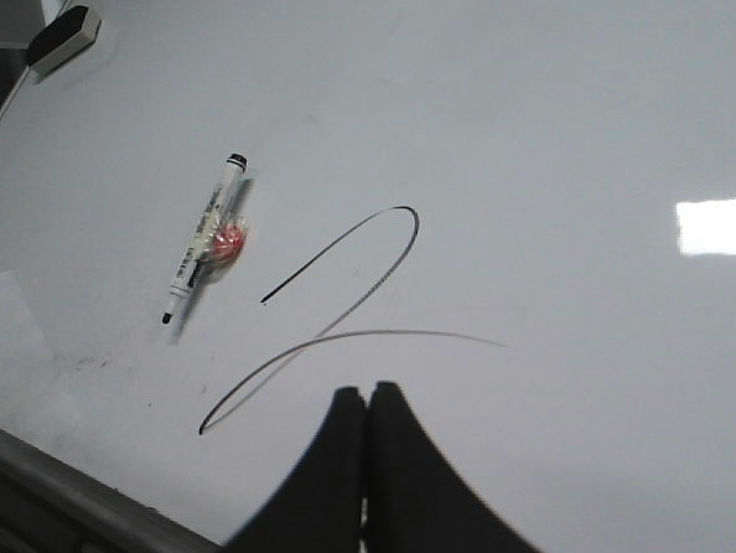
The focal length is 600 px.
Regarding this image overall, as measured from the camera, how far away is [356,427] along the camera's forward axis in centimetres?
9.4

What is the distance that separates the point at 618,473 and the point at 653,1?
269 millimetres

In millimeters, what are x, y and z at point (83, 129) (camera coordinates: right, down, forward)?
(-322, -167, 693)

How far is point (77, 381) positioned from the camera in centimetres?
48.9

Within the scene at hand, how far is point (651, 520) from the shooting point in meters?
0.25

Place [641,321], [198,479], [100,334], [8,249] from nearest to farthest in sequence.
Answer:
1. [641,321]
2. [198,479]
3. [100,334]
4. [8,249]

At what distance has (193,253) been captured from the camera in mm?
442

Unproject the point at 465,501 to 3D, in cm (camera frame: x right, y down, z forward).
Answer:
(1.2, 2.8, 7.6)

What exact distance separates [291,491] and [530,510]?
0.733 ft

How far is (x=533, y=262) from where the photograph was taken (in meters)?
0.32

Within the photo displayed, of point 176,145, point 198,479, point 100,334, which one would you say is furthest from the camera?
point 176,145

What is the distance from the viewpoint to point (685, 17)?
1.110 ft

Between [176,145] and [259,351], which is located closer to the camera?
[259,351]

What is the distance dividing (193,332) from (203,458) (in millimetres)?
96

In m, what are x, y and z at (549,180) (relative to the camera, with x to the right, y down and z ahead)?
(0.102, -0.054, 0.339)

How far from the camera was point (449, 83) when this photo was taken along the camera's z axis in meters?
0.42

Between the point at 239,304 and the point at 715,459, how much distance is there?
0.983 feet

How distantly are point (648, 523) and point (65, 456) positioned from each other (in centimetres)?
39.4

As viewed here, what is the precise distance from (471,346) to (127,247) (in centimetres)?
35.0

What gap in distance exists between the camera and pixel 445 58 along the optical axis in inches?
16.87

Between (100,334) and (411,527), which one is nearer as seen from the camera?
(411,527)

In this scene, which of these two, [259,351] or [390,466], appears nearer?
[390,466]

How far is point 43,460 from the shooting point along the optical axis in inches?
18.06
